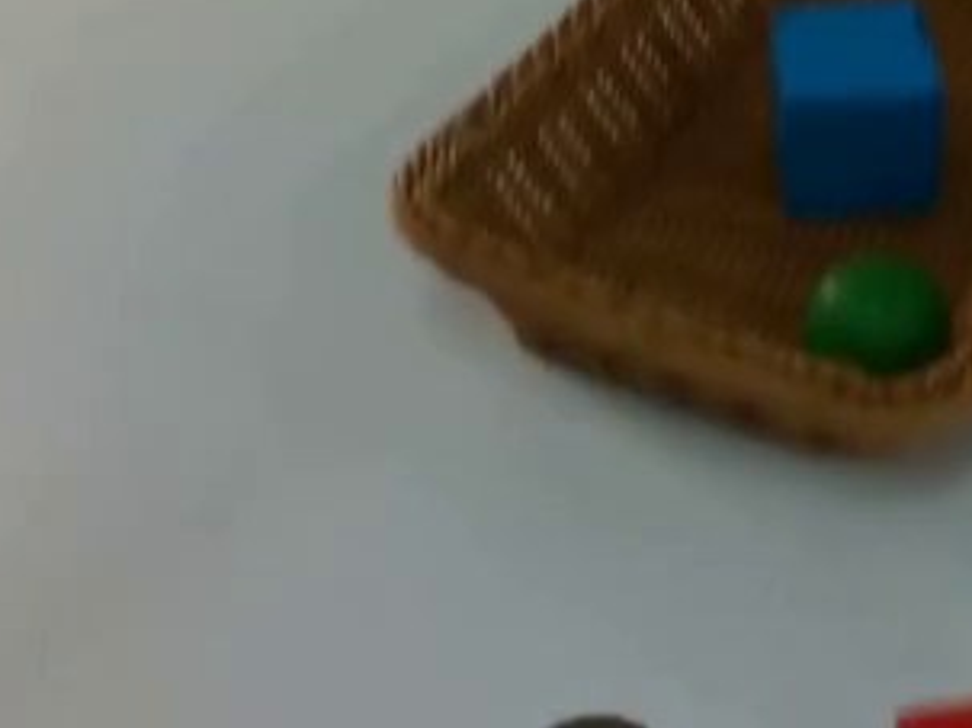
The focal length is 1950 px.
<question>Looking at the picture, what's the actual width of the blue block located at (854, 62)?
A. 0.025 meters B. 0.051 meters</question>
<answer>B</answer>
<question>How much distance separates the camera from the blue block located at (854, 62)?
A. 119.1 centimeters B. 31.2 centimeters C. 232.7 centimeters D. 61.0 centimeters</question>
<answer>D</answer>
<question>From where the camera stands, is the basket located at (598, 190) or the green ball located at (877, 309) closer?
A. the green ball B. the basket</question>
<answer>A</answer>
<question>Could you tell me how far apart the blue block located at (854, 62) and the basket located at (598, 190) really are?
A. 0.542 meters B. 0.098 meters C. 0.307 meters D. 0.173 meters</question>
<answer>B</answer>
